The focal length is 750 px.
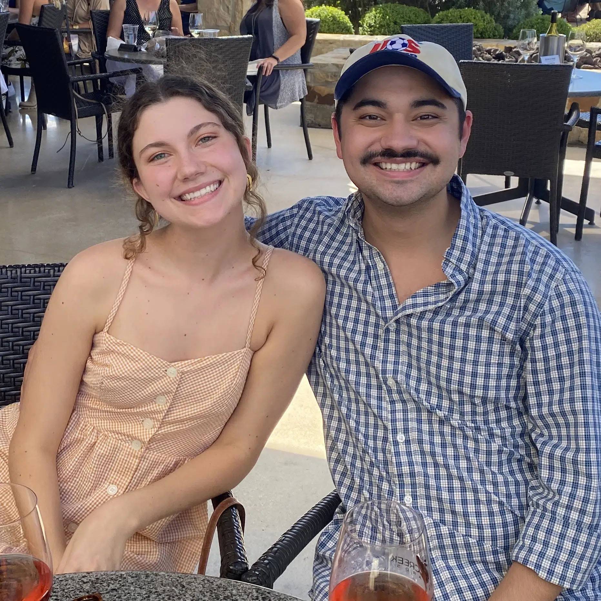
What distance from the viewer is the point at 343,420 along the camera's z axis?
155cm

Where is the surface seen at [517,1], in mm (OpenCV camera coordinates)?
(3000, -4122, 10391)

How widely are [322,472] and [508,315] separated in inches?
55.6

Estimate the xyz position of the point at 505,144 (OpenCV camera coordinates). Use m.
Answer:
(1.20, -0.91, 4.40)

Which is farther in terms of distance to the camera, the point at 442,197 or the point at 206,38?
the point at 206,38

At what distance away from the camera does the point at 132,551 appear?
1481mm

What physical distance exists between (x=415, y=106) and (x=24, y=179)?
5014 millimetres

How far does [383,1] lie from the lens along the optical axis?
37.8 ft

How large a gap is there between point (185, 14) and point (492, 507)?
358 inches

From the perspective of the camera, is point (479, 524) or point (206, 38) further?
point (206, 38)

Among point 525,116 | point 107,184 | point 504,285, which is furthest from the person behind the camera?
point 107,184

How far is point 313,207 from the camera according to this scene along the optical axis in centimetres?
168

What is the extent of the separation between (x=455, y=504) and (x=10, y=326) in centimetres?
99

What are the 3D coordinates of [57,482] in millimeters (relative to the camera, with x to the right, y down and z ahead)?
(-483, 361, 1496)

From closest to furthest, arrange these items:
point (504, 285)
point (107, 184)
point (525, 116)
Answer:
point (504, 285) → point (525, 116) → point (107, 184)

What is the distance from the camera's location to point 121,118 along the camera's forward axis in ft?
5.19

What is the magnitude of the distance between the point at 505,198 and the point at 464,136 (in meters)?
3.77

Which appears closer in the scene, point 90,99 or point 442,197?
point 442,197

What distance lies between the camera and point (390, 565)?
2.74 ft

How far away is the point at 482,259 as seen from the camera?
4.59 ft

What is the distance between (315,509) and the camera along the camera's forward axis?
4.86ft

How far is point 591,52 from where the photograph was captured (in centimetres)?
729

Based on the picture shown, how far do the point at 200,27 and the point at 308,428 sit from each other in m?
4.16
